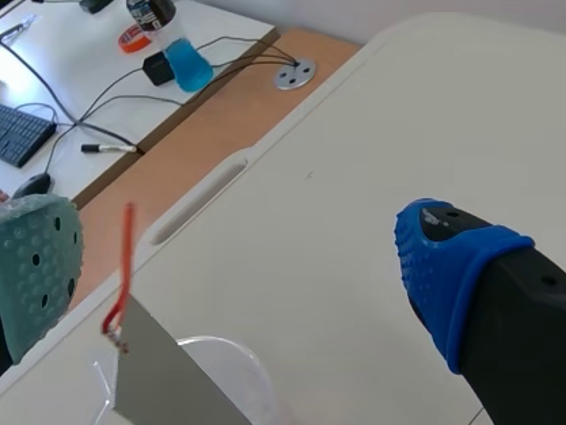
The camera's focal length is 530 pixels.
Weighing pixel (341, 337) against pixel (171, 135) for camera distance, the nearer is pixel (341, 337).
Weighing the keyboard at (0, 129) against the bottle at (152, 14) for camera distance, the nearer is the bottle.
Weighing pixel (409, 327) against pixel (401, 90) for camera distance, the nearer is pixel (409, 327).
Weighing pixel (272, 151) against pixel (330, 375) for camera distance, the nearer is pixel (330, 375).
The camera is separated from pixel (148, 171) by 890 mm.
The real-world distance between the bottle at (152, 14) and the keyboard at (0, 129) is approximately 530 mm.
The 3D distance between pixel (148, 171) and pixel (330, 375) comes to 653 mm.
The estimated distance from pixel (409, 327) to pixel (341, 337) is 41 mm.
